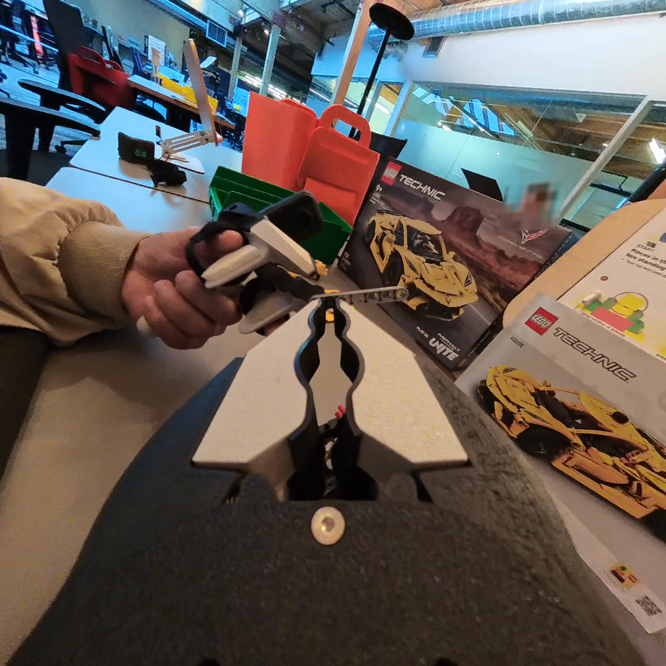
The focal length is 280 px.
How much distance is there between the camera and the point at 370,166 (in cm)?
82.4

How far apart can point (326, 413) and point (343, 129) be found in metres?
4.440

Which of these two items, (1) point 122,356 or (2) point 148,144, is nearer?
(1) point 122,356

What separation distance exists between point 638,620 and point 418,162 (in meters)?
5.877

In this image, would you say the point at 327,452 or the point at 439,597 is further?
the point at 327,452

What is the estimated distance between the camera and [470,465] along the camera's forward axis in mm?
63

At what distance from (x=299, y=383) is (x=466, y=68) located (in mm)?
6025

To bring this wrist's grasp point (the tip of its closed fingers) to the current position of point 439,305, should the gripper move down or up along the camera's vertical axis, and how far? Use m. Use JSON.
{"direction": "up", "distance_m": 0.035}

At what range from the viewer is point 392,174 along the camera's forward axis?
1.908ft

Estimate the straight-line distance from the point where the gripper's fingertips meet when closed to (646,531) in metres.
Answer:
0.364

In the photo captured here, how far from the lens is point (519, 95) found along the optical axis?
12.564ft

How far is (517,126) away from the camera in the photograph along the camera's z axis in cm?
402.9

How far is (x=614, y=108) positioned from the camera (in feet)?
10.044

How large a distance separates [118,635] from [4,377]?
253 millimetres

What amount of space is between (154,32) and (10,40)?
6.213 feet

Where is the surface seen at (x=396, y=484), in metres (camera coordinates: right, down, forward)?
(0.013, 0.032, 0.059)

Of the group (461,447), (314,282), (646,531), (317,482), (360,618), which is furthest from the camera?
(314,282)

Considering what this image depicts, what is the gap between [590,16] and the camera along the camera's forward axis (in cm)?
238.9

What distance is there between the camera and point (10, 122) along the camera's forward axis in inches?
28.39

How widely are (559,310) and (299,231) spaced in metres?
0.301

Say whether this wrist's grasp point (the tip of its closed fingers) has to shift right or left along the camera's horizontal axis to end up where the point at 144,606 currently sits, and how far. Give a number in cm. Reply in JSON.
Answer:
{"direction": "left", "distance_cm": 2.7}

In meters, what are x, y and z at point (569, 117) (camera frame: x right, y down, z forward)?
(3.030, -2.767, 3.581)

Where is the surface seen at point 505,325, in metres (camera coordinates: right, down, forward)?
(0.245, -0.011, 0.397)

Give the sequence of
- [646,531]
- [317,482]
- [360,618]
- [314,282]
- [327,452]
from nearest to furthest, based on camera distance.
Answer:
1. [360,618]
2. [317,482]
3. [327,452]
4. [646,531]
5. [314,282]

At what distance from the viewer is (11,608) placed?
5.27 inches

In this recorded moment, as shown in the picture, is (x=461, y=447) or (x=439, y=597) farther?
(x=461, y=447)

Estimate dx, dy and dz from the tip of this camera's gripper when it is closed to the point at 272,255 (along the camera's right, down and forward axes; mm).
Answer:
(-37, -33, 21)
